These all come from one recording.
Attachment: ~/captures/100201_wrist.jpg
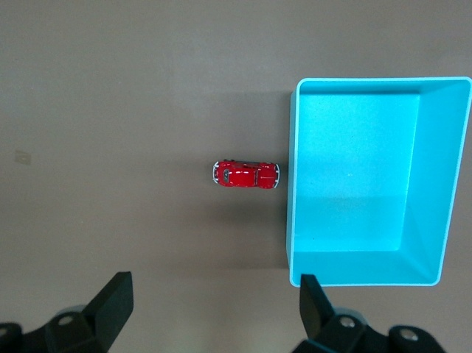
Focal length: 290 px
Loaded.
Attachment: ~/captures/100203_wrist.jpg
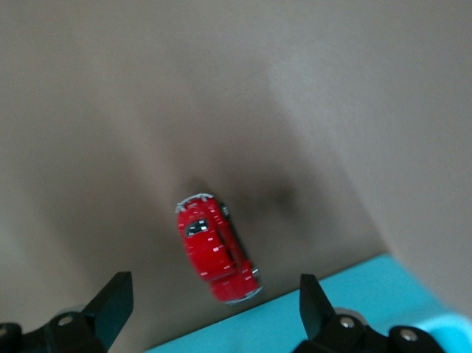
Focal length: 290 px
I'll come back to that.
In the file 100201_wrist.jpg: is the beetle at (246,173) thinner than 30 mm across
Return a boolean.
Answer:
false
